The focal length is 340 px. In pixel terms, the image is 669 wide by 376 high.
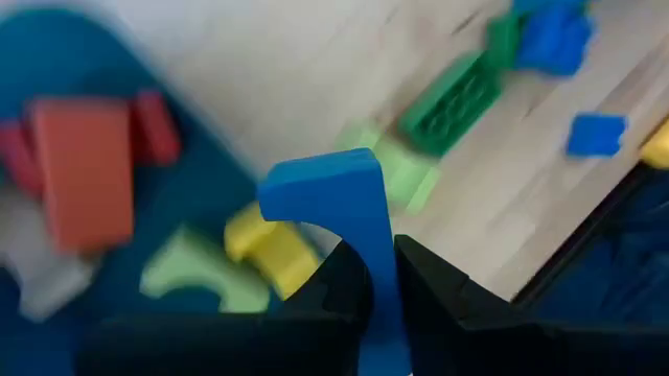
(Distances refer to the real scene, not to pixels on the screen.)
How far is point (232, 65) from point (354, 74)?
70mm

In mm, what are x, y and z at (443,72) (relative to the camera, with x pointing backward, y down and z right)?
(-221, -78, 70)

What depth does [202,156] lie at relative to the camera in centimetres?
18.4

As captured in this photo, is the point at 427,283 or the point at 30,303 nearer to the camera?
the point at 427,283

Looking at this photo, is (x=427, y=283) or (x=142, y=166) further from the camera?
(x=142, y=166)

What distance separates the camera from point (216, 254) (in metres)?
0.18

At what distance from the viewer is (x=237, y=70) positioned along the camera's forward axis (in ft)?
0.59

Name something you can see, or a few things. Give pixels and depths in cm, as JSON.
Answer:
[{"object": "blue block", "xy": [333, 213], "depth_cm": 7.4}, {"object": "blue bin", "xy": [161, 198], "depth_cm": 18.2}]

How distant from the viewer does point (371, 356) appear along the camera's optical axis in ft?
0.27

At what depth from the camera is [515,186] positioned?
0.28 metres

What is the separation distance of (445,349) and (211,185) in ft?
0.52

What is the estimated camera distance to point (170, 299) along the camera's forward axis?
20.0 cm

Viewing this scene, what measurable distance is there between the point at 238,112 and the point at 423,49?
121 millimetres

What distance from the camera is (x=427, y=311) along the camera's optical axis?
0.236 feet

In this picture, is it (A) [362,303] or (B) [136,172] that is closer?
(A) [362,303]

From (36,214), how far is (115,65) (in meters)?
0.08

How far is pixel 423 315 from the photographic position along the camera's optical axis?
0.07 metres

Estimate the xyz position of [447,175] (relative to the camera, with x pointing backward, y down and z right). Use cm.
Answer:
(-24.7, -1.1, 8.1)
